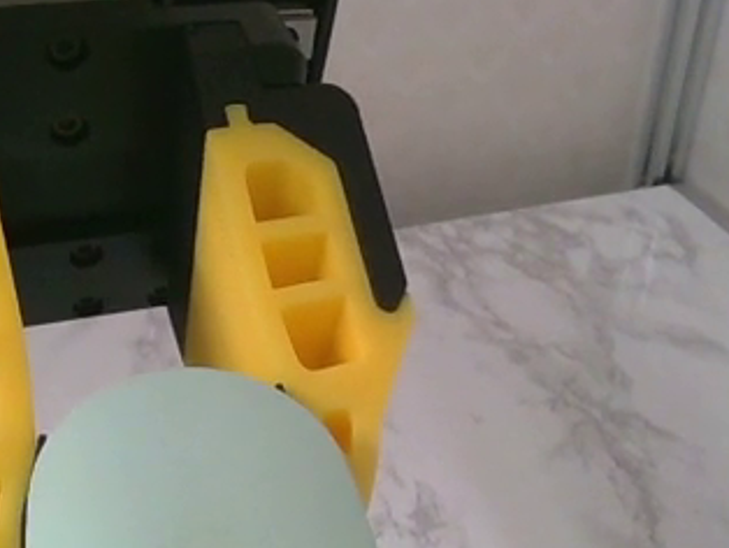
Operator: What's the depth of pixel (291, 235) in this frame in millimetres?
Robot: 139
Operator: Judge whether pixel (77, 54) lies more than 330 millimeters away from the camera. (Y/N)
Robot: N.
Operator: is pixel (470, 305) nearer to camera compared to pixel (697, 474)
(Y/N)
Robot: N.
